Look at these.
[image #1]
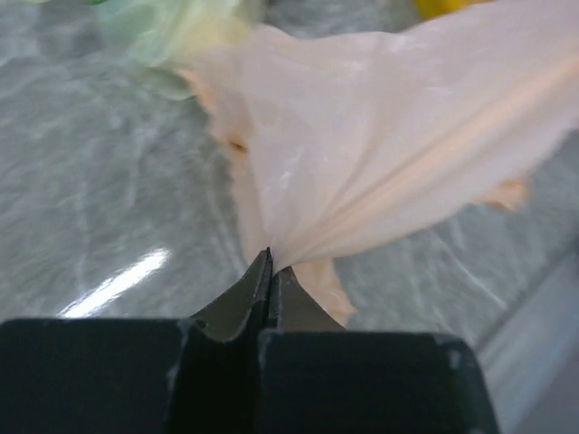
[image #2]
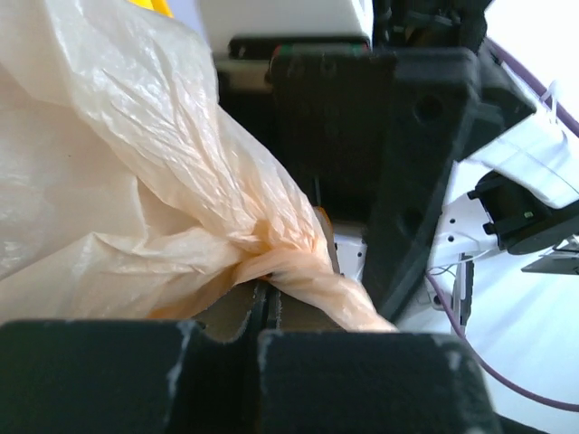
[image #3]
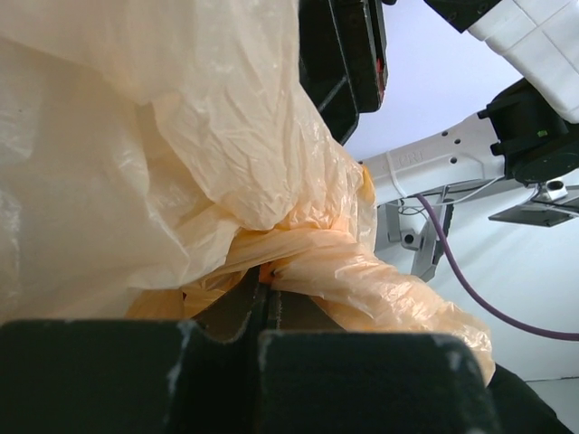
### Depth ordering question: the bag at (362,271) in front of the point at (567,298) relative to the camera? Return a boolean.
True

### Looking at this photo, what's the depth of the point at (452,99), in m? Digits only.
0.697

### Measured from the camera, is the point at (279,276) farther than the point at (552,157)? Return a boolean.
False

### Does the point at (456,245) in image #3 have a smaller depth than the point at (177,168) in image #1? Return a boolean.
False

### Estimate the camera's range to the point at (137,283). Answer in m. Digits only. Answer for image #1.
0.335

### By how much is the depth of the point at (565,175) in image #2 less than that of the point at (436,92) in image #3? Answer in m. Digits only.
0.382

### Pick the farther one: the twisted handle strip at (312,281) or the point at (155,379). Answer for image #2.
twisted handle strip at (312,281)

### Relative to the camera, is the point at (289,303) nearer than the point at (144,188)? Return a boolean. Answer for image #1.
True

